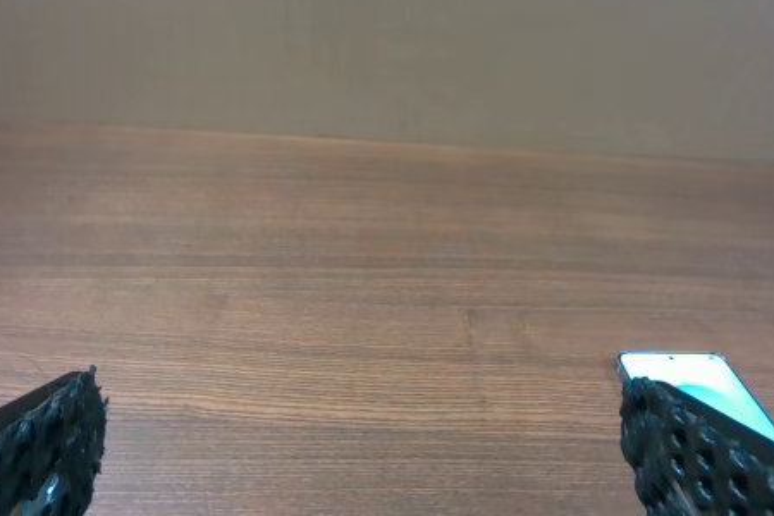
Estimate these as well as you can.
[request] Tell me how much farther the gripper must advance to line up with the phone at (700, 372). (Unit: inches)
[reply] 7.4 inches
[request] what sideways move puts the gripper in line with the phone at (700, 372) in inches?
[reply] right 7.8 inches
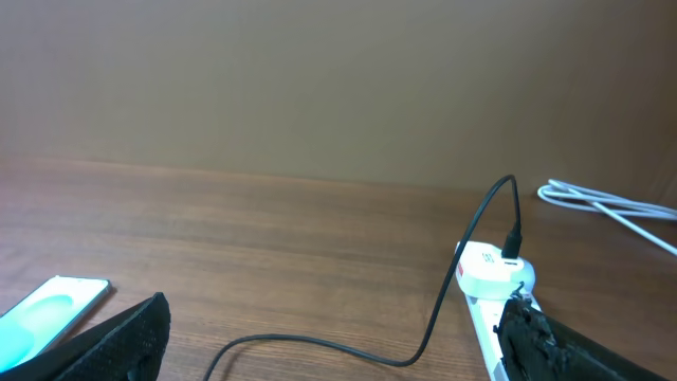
[request] Tell me how much farther the gripper must advance to line up with the phone at (46, 315). (Unit: inches)
[reply] 6.5 inches
[request] what sideways move puts the gripper in line with the phone at (46, 315) in inches?
[reply] left 10.6 inches
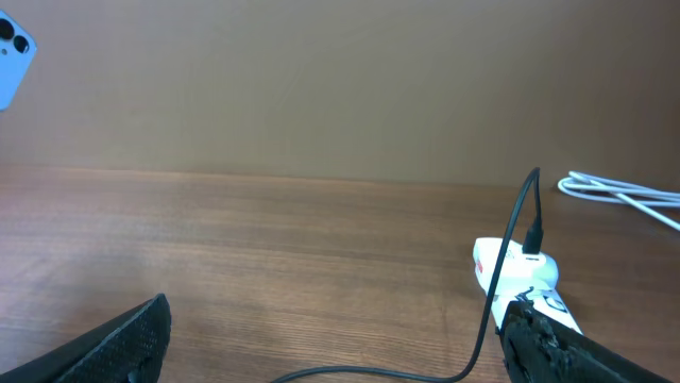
[request] Tell me how much farther the gripper must advance to line up with the phone at (17, 43). (Unit: inches)
[reply] 8.5 inches
[request] what sideways move puts the gripper in line with the phone at (17, 43) in inches?
[reply] left 9.8 inches
